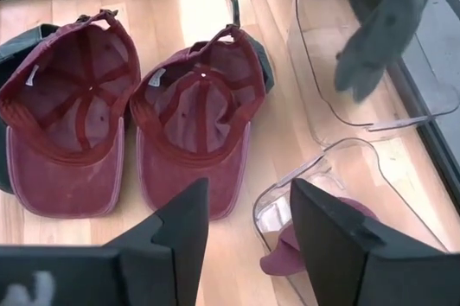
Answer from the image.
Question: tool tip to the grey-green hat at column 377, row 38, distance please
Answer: 28.8 cm.

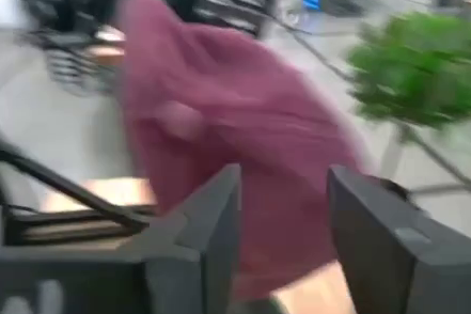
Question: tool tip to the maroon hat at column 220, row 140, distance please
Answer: 5.7 cm.

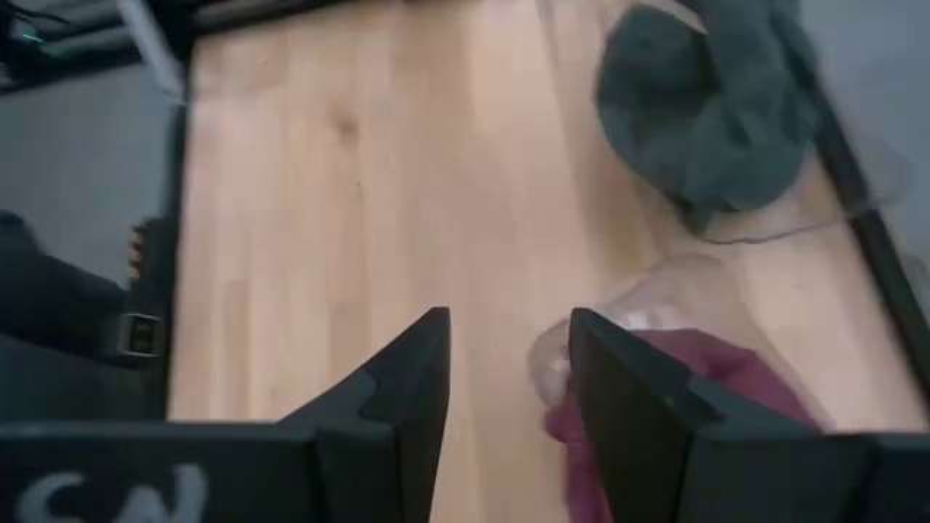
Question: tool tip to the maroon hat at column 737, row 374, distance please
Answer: 26.6 cm.

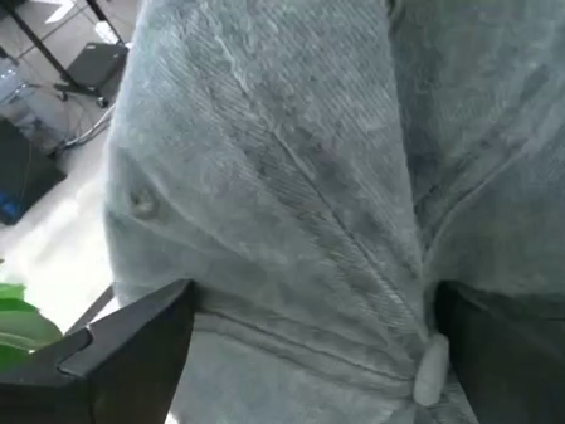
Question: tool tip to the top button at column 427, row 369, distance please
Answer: 3.1 cm.

